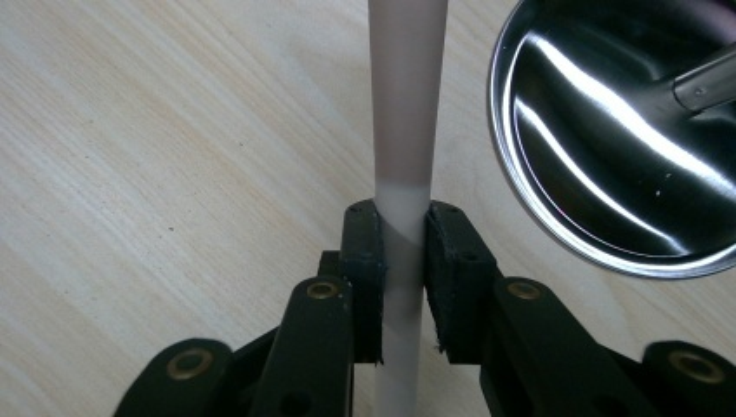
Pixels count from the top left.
Let me know the depth of the point at pixel (598,157). (in centimeters) Spell it out.
Answer: fifteen centimetres
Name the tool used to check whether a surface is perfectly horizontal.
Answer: A spirit level
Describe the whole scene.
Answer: A black two-fingered gripper holds a long, pale rod-like object above a light wood-grain surface. To the right is a round, shiny metal object, partly cut off by the edge of the photo. The rest of the visible surface is mostly clear.
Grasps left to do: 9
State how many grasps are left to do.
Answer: There are 9 grasps left to do.
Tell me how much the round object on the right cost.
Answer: I can't tell its price from a photo.
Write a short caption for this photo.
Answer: A black gripper grasps a pale rod beside a shiny round metal object.
Please report the distance between the lens and the point at (466,80). (in centimeters) Spell it out.
Answer: sixteen centimetres
